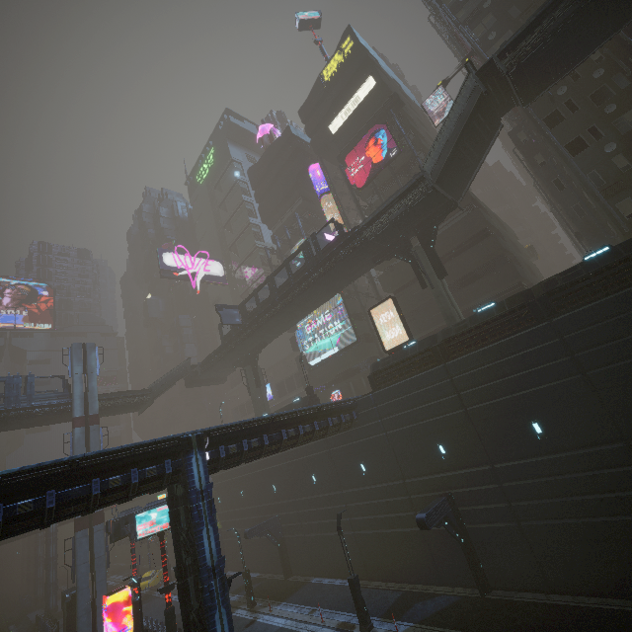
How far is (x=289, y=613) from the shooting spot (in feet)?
71.3

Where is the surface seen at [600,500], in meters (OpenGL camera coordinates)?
(12.88, -8.33, -14.29)

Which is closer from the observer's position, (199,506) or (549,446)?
(199,506)

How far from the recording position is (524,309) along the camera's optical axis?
17141 mm

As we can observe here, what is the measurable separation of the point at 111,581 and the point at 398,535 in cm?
5510

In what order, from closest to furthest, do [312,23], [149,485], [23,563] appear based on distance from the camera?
[149,485], [312,23], [23,563]

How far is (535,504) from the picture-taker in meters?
16.0

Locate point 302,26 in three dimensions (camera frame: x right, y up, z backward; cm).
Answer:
(-205, 4454, -4856)

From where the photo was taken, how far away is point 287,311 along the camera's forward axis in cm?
3362

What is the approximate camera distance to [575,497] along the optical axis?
49.2 feet

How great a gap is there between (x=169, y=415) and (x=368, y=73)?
263ft

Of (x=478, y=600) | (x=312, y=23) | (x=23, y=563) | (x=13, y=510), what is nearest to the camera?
(x=13, y=510)

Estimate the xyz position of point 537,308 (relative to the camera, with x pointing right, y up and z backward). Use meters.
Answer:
(11.71, 0.39, -16.69)

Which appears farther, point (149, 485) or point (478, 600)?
point (478, 600)

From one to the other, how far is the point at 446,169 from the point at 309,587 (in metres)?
33.0

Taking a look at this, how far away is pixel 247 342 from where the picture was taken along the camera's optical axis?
38312 millimetres

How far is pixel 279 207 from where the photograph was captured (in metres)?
50.9

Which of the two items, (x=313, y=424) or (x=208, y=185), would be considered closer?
(x=313, y=424)

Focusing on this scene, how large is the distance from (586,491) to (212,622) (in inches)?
679

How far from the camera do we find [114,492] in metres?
12.7

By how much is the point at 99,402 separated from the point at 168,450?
26.6 meters

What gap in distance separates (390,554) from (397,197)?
25.0m

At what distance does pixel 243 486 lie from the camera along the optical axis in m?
34.6
